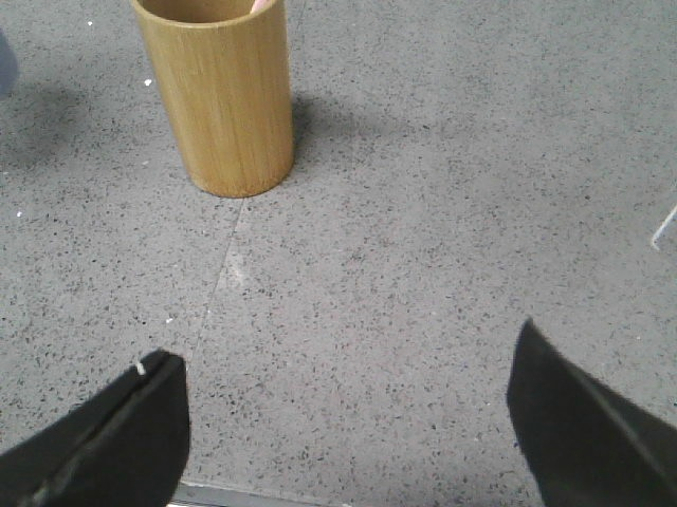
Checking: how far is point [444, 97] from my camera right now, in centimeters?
Around 42.6 centimeters.
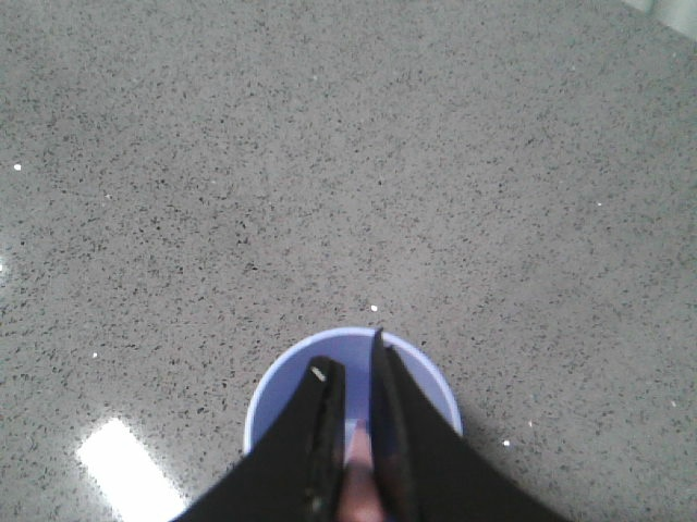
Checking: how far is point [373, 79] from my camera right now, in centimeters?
Around 42.7 centimeters.
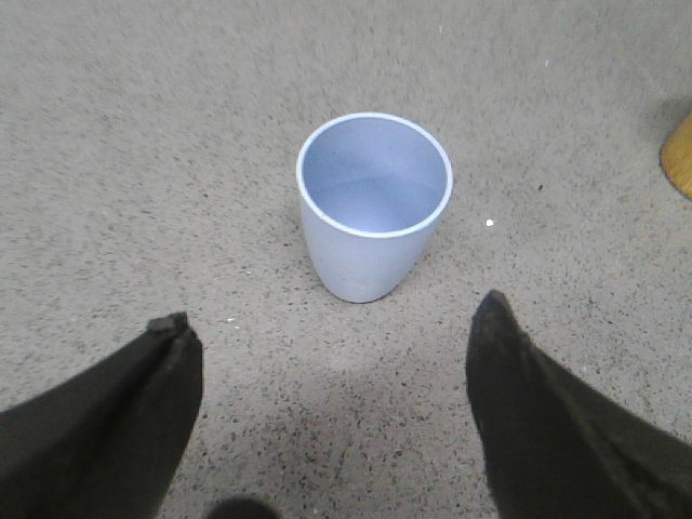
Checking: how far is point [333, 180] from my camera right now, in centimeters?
Around 31.0 centimeters.
